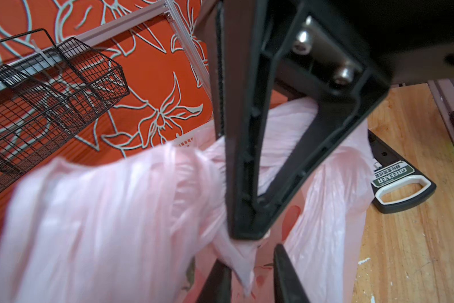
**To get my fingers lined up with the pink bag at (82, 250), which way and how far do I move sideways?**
4 cm left

